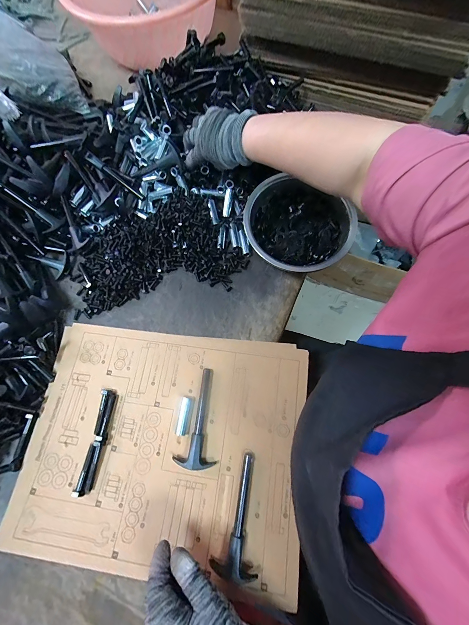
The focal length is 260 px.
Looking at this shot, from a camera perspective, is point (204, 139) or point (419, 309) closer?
point (419, 309)

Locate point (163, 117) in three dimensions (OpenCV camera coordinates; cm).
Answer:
(-12.7, -34.9, 46.2)

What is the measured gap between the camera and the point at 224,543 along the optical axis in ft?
1.043

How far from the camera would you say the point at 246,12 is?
0.449 m

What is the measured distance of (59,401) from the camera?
0.387 m

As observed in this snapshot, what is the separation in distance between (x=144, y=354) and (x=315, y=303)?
3.256 feet

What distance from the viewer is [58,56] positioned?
1.951 ft

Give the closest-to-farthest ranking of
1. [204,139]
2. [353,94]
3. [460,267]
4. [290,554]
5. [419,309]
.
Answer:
[460,267]
[419,309]
[290,554]
[204,139]
[353,94]

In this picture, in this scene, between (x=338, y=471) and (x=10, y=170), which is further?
(x=10, y=170)

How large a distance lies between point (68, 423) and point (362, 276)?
3.587ft

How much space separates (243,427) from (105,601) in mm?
263

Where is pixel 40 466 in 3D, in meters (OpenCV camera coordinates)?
(-0.270, 0.215, 0.358)

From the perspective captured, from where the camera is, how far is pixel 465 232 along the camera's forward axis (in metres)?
0.189

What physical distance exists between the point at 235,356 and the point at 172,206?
29.1cm

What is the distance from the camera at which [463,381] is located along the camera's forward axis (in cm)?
17.7

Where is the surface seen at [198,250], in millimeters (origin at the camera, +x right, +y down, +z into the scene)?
(-63, -109, 457)

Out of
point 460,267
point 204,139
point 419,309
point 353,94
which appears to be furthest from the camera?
point 353,94

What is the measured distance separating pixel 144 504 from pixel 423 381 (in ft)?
1.177

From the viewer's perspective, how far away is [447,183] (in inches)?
8.12

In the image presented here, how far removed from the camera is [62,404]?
385mm

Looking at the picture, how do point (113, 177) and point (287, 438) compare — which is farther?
point (113, 177)

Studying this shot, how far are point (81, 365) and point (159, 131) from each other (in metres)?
0.432

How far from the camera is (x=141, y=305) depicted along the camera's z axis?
1.473 feet
